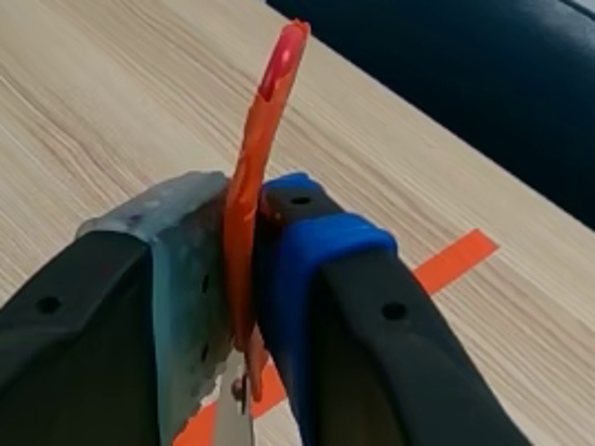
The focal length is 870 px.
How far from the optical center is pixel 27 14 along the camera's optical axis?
0.645 metres

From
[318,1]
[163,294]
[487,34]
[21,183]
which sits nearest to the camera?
[163,294]

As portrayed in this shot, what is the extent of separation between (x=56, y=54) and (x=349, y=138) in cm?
21.5

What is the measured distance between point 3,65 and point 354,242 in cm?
54.8

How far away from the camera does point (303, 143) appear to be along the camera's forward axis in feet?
1.902

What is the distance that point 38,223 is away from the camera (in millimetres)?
499

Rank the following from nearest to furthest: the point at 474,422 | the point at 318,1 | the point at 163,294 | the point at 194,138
1. the point at 474,422
2. the point at 163,294
3. the point at 194,138
4. the point at 318,1

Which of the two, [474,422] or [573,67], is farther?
[573,67]

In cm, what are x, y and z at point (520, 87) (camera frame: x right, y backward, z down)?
(16.1, -61.9, -9.8)

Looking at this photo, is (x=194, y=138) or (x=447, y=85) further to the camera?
(x=447, y=85)

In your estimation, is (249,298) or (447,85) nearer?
(249,298)

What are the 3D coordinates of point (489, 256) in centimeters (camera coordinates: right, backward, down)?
(11.7, -52.6, 2.0)

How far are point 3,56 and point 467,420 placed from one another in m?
0.591

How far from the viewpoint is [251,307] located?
12.5 centimetres

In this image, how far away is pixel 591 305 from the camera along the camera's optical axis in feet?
1.672

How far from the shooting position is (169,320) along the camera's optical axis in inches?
4.22

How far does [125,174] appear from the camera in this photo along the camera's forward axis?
0.538 metres

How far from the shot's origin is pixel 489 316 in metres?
0.492

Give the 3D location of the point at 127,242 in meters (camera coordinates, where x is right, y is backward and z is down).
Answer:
(-0.019, -0.101, 0.002)

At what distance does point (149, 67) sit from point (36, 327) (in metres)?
0.552

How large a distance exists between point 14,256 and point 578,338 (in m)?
0.317

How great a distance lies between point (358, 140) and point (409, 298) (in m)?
0.503

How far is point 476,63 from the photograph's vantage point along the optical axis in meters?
0.636
